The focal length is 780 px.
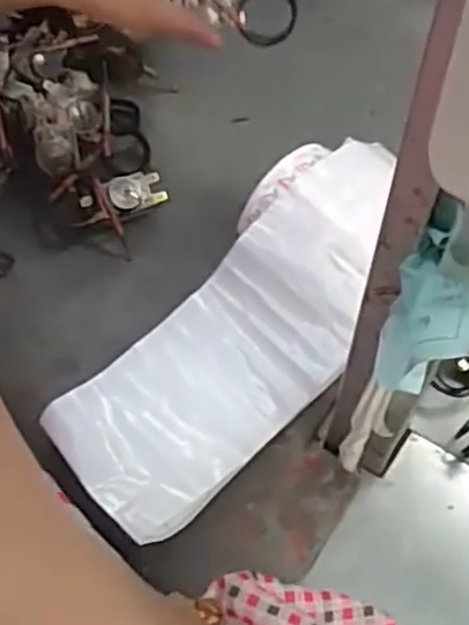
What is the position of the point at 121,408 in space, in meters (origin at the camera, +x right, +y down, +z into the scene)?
(-0.071, 0.061, 0.492)

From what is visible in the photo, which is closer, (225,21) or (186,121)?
(225,21)

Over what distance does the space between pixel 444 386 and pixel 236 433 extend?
0.487 ft

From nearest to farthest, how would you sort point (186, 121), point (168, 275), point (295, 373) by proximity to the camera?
1. point (295, 373)
2. point (168, 275)
3. point (186, 121)

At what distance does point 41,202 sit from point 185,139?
0.122 metres

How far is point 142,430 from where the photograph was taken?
0.484 metres

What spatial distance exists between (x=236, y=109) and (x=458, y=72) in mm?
475

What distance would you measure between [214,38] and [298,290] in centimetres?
16.9

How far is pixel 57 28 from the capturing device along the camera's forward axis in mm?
591

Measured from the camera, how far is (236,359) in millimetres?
496

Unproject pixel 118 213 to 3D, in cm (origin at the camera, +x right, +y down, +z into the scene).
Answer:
(-8.3, -7.1, 56.1)

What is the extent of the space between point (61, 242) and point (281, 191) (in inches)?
6.70

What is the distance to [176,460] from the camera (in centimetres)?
47.2

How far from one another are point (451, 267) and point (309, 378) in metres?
0.215

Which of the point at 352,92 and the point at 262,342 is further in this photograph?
the point at 352,92

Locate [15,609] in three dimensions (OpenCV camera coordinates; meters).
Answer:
(-0.038, 0.052, 0.134)

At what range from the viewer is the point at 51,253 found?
57.4 cm

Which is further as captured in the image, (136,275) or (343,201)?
(136,275)

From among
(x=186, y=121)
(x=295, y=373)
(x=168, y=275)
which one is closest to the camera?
(x=295, y=373)

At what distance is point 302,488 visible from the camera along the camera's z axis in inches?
19.33

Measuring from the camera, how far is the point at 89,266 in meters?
0.569

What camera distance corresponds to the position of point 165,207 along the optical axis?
1.908ft

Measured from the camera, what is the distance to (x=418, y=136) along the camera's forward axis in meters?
0.235
